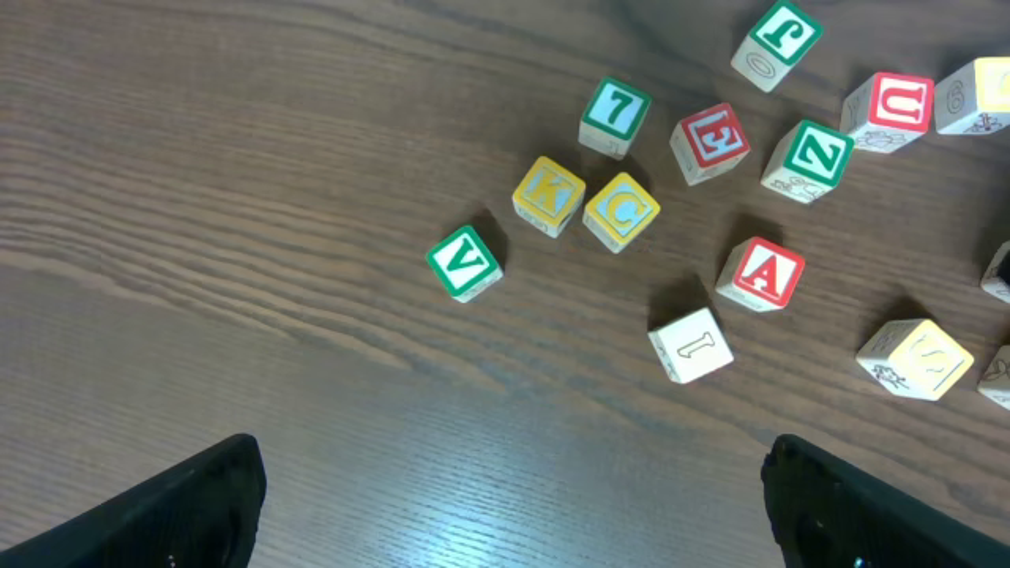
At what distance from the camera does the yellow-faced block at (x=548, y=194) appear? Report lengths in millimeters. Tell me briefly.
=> The camera is 276 mm from the yellow-faced block at (x=548, y=194).
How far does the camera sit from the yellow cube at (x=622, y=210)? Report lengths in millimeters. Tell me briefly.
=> 271 mm or so.
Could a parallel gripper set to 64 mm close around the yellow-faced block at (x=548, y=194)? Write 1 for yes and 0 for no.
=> 1
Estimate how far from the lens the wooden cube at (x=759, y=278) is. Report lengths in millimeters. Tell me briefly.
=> About 262 mm.
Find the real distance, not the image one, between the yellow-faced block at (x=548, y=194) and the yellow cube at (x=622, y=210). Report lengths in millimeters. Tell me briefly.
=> Best guess: 40 mm.
